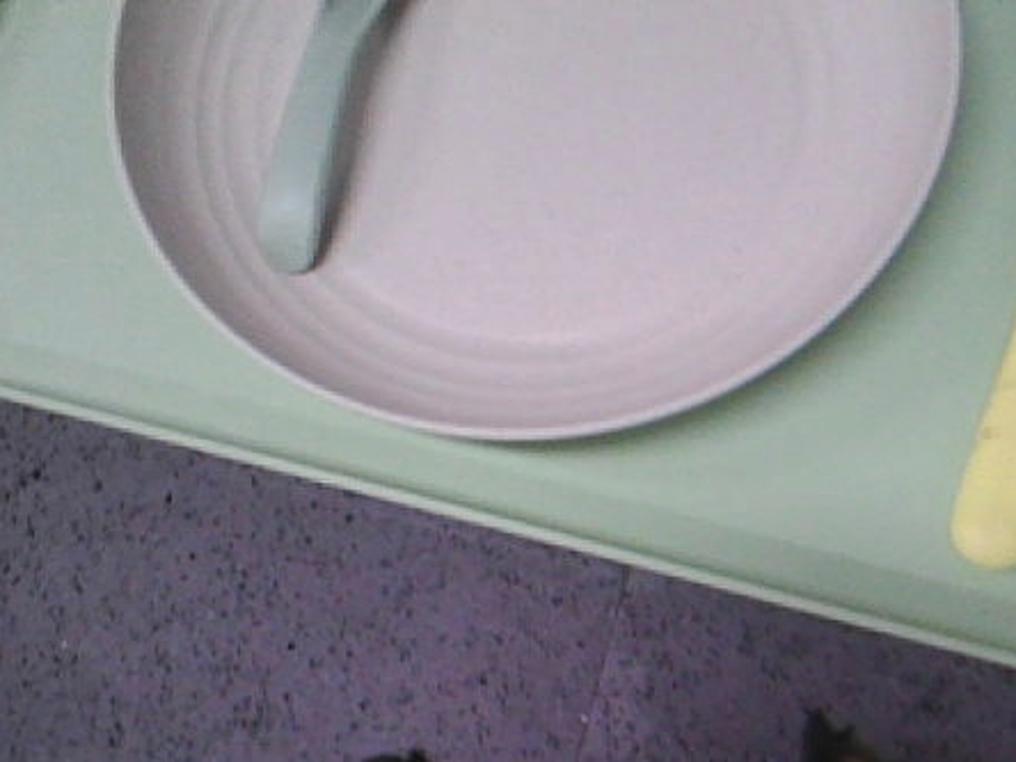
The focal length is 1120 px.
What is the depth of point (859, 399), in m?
0.30
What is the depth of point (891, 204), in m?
0.30
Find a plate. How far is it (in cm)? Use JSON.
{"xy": [612, 204], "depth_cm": 32.0}
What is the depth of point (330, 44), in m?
0.32
